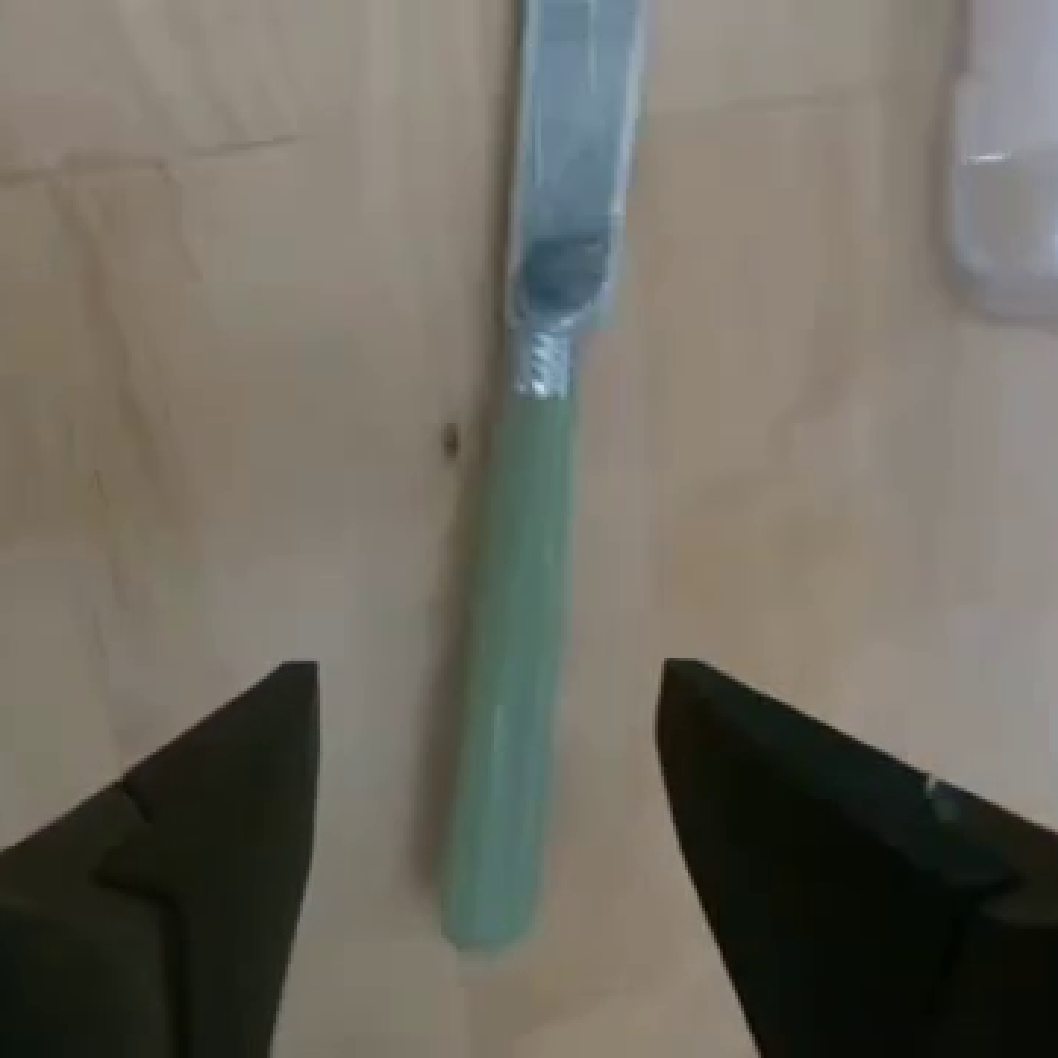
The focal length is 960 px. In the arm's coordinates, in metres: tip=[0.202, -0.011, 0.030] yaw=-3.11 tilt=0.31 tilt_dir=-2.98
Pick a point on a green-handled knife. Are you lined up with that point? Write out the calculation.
Green-handled knife: at (512, 633)
Spot straight below the gripper: (384, 563)
Offset right in the picture ~ 0.022 m
Offset up in the picture ~ -0.015 m
Picture right, in the arm's axes = (cos(yaw), sin(yaw)) = (cos(-3.11), sin(-3.11)) = (-1.000, -0.032)
Picture up, in the arm's axes = (-sin(yaw), cos(yaw)) = (0.032, -1.000)
Move = offset right * picture right + offset up * picture up = 0.022 * (-1.000, -0.032) + (-0.015) * (0.032, -1.000) = (-0.022, 0.014) m
New position = tip + move = (0.202, -0.011) + (-0.022, 0.014) = (0.180, 0.003) m
Distance to move = sqrt((-0.022)**2 + 0.014**2) = 0.026 m
Lined up (within 0.02 m)? 0.026 >= 0.02, so no
